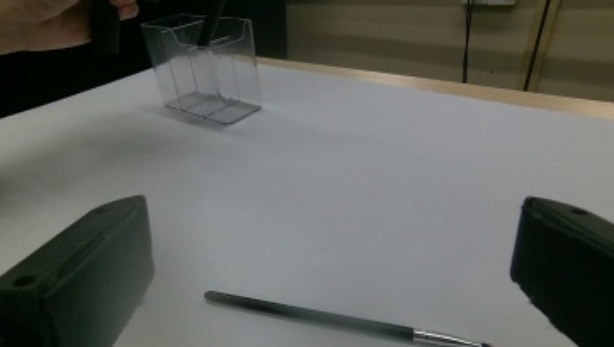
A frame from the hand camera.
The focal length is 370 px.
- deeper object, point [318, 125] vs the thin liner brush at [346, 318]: point [318, 125]
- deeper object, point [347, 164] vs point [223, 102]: point [223, 102]
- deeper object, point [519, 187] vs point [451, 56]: point [451, 56]
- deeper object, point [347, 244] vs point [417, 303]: point [347, 244]
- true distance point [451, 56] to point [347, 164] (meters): 1.32
